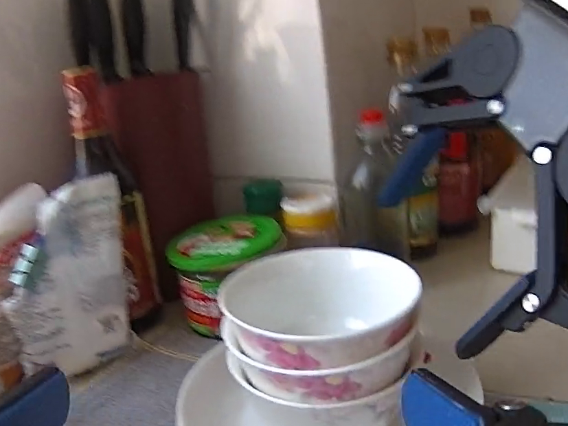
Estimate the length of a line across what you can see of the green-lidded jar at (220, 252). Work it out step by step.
Physical size ≈ 10.5 cm
Opposite edges: (183, 305), (248, 215)
Size in the image = √((248 - 183)² + (305 - 215)²) = 111 px
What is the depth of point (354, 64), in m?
0.490
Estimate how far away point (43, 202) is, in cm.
42.6
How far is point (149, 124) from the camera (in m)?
0.462
